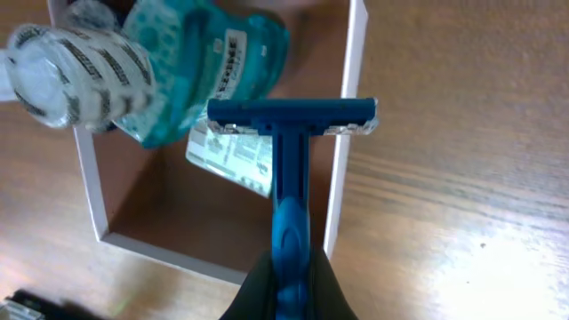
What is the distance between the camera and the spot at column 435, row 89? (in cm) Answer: 21.0
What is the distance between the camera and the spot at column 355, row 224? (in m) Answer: 0.264
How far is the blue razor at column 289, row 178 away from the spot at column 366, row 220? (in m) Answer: 0.205
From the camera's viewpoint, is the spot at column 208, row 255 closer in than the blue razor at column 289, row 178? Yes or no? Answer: No.
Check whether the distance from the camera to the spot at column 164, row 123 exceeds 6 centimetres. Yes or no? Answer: Yes.
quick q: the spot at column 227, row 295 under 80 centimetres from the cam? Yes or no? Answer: Yes.
